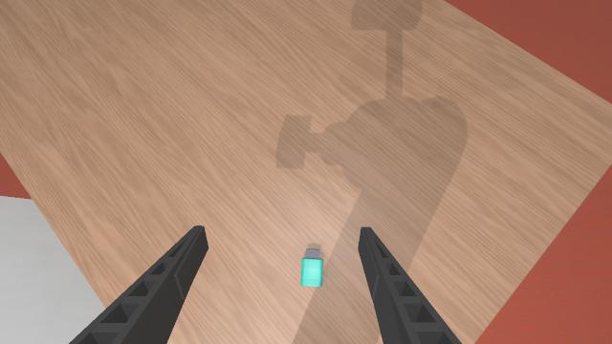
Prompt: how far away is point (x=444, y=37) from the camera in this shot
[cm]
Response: 29.7 cm.

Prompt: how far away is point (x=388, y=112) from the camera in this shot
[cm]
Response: 27.7 cm.

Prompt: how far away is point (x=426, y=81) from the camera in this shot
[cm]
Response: 28.4 cm.

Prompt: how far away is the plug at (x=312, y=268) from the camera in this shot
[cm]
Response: 23.3 cm.

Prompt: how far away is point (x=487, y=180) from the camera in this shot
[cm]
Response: 25.2 cm.

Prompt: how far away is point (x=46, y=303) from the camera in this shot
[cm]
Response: 53.7 cm.

